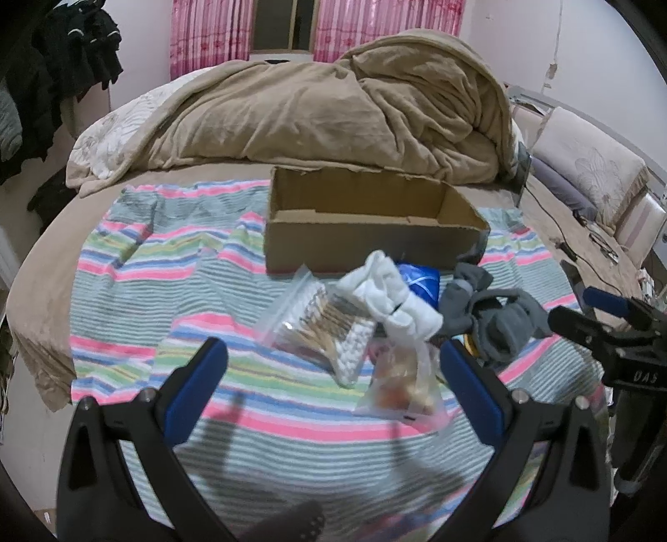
[INFO] range the rolled white sock at pixel 392,296 to pixel 441,85: 54.2 cm.
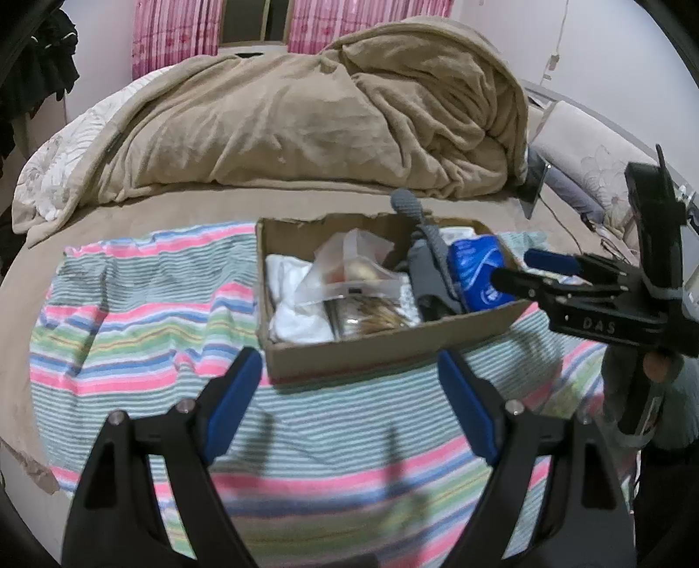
[INFO] range the striped towel at pixel 130,331 to the grey dotted sock at pixel 406,203: 29.6 cm.
